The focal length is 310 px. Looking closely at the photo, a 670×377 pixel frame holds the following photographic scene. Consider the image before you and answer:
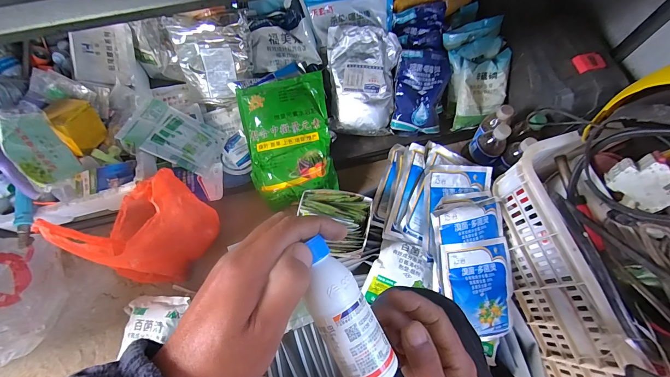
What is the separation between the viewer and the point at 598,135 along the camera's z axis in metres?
0.547

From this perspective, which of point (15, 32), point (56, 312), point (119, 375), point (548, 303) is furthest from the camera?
point (56, 312)

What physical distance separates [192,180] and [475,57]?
78.2 centimetres

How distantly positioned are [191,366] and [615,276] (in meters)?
0.643

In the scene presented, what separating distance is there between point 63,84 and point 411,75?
806 millimetres

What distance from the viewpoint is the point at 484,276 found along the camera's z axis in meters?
0.609

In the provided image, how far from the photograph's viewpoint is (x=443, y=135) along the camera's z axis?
0.885 m

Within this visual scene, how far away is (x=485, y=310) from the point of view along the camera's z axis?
0.604 meters

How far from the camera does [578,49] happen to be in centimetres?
69.3

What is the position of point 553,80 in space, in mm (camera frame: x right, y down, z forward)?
(485, -241, 686)

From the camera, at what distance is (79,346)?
2.279 feet

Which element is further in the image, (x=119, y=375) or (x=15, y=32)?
(x=15, y=32)

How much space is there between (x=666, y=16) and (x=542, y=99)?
0.845 ft

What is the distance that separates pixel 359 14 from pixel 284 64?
9.28 inches

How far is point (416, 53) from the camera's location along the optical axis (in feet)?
2.508

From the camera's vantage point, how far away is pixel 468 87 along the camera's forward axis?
0.791m

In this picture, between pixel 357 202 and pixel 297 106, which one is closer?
pixel 357 202

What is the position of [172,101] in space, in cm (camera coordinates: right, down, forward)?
(-45.5, -24.5, 86.6)

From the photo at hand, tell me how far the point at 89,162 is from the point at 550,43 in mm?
1042

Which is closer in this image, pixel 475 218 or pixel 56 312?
pixel 475 218

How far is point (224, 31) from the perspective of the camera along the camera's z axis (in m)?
0.740

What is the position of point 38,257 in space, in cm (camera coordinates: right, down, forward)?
(-62.6, 14.5, 65.2)

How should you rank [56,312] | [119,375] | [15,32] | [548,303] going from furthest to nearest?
[56,312], [548,303], [15,32], [119,375]
